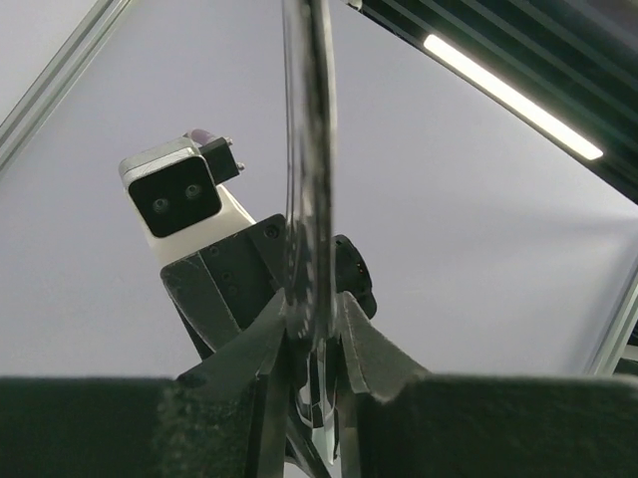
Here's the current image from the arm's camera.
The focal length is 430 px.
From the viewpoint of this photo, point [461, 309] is 76.1 cm away.
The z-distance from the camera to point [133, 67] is 73.6 cm.
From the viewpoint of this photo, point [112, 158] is 70.8 cm away.
